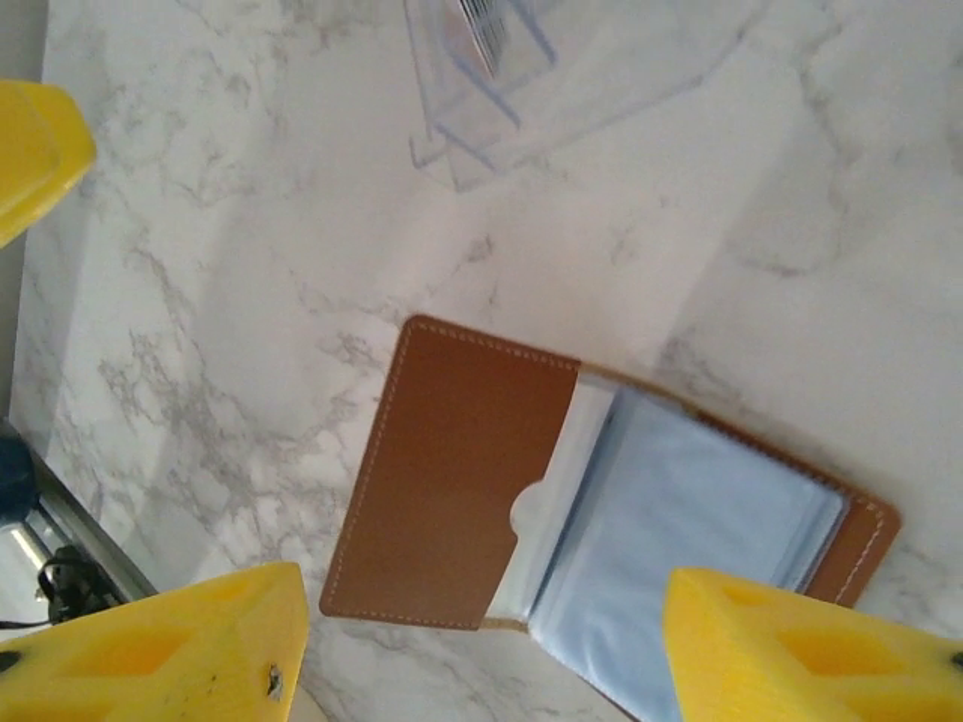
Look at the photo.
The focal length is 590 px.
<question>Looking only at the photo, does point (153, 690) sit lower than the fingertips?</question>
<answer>Yes.</answer>
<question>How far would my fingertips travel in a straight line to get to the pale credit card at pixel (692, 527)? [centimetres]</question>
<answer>approx 10.9 cm</answer>
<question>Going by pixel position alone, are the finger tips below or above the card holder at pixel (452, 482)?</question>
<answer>In the photo, the finger tips are below the card holder at pixel (452, 482).</answer>
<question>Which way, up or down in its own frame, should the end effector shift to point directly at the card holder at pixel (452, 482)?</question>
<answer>You'd move down.</answer>
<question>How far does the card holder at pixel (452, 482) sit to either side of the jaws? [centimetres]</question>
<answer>1.0 cm left, approximately.</answer>
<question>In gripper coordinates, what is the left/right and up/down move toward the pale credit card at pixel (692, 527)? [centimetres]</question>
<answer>Go 6.3 cm right and 4.8 cm down.</answer>
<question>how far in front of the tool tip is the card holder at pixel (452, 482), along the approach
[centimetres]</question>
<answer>I'd say 8.2 cm.</answer>
